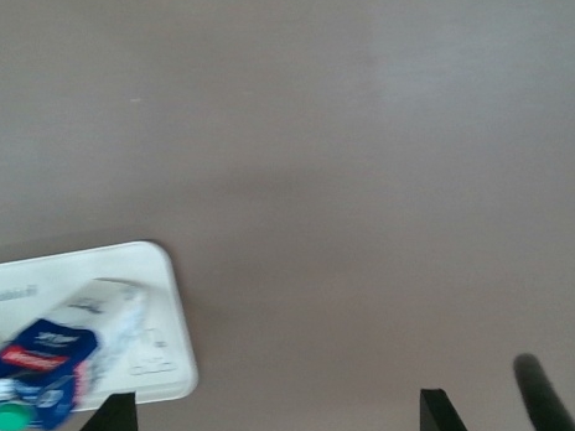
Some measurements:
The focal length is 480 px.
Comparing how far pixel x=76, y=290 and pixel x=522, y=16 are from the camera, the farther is pixel x=76, y=290.
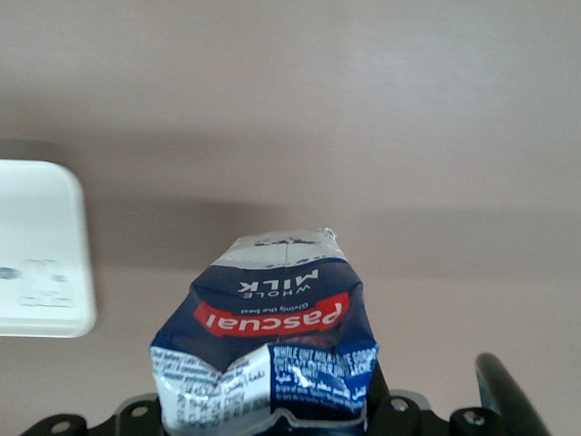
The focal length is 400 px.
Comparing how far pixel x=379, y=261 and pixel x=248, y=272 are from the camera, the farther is pixel x=379, y=261.
